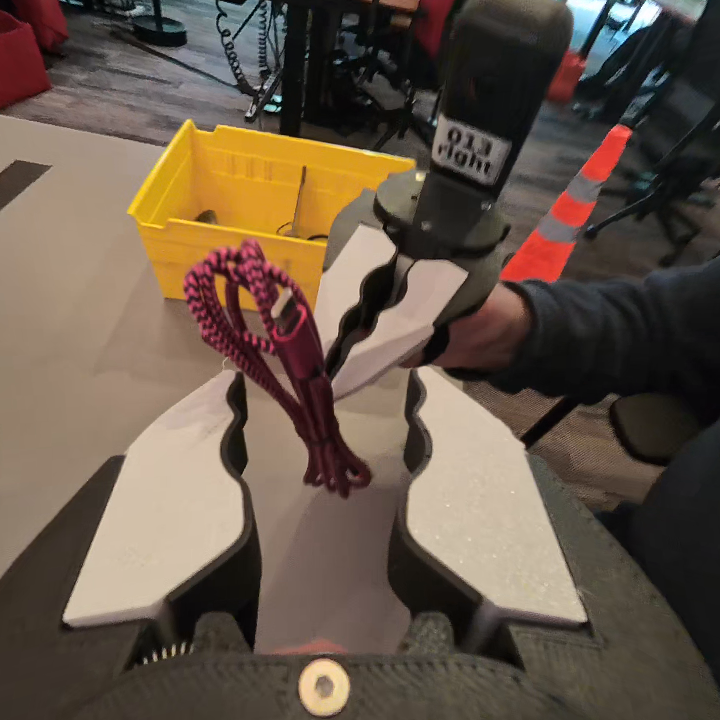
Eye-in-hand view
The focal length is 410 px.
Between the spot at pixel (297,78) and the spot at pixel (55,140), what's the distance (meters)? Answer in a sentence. The distance of the spot at pixel (297,78) from the spot at pixel (55,140) is about 1.26 meters.
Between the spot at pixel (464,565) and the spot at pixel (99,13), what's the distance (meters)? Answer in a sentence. The distance of the spot at pixel (464,565) from the spot at pixel (99,13) is about 4.63 meters.
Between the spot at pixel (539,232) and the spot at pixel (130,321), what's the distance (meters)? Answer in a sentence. The distance of the spot at pixel (539,232) from the spot at pixel (130,321) is about 1.29 meters.
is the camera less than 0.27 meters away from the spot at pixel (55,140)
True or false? False.
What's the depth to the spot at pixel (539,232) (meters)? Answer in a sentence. As far as I can tell, the spot at pixel (539,232) is 1.38 meters from the camera.
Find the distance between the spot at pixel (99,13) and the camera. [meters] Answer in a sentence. From the viewpoint of this photo, the spot at pixel (99,13) is 3.29 meters away.
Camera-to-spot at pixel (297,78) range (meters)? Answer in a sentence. In this image, the depth of the spot at pixel (297,78) is roughly 1.64 meters.
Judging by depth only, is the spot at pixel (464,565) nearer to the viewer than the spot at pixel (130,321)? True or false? True.
